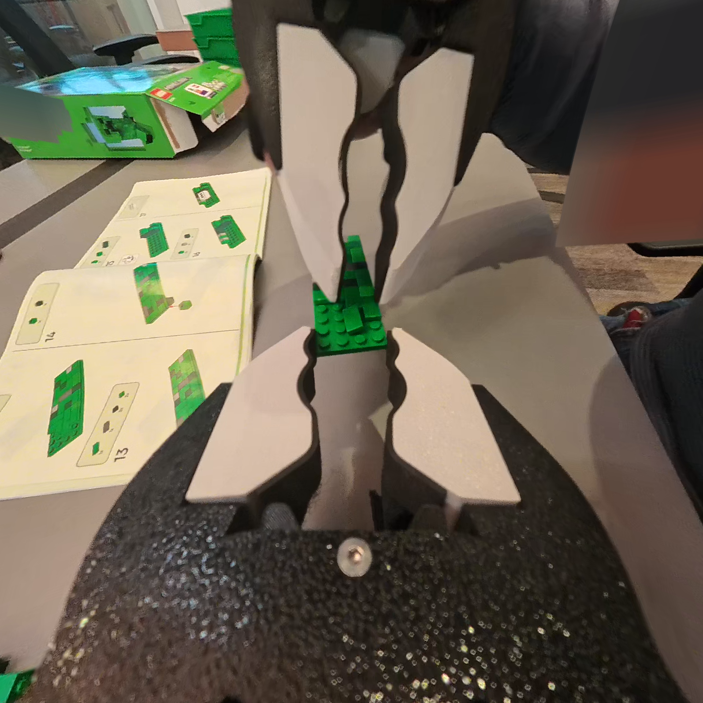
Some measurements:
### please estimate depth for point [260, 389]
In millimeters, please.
91 mm

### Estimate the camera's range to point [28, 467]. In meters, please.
0.166 m

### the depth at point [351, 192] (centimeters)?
35.8 cm

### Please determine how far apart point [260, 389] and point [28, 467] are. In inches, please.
7.1 in

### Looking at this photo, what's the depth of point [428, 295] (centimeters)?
24.1 cm

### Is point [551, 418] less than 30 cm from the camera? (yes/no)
yes

